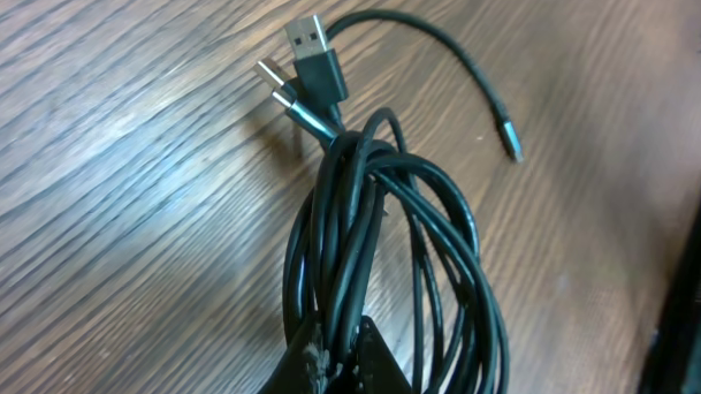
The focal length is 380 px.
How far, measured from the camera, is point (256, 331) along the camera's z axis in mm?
169

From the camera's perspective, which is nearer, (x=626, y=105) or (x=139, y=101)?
(x=139, y=101)

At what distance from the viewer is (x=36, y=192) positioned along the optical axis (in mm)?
141

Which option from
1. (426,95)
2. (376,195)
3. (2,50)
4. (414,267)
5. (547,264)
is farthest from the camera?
(547,264)

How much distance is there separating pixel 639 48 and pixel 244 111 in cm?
37.7

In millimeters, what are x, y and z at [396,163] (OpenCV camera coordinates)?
(15, -11, 122)

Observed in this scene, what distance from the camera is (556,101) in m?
0.287

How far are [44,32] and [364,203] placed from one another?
0.151m

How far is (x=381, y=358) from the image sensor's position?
0.069 m

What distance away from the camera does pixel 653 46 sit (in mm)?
364

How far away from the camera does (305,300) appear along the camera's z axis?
10.5 centimetres

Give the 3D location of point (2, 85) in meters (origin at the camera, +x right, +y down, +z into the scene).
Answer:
(-0.133, -0.043, 0.141)

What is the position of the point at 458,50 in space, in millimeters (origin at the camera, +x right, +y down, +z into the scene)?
(71, -96, 246)

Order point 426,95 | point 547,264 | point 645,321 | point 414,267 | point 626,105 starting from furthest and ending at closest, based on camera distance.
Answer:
point 626,105, point 645,321, point 547,264, point 426,95, point 414,267

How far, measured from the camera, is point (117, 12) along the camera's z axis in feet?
0.532

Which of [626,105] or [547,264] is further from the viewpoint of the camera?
[626,105]

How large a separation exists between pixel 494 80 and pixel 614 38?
167mm

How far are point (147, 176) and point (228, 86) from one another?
56mm

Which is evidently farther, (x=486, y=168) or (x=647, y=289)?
(x=647, y=289)

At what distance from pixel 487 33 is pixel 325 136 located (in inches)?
7.47

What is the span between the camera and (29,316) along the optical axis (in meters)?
0.135

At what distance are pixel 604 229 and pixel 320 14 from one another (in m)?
0.263

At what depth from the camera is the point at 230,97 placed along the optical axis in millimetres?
179
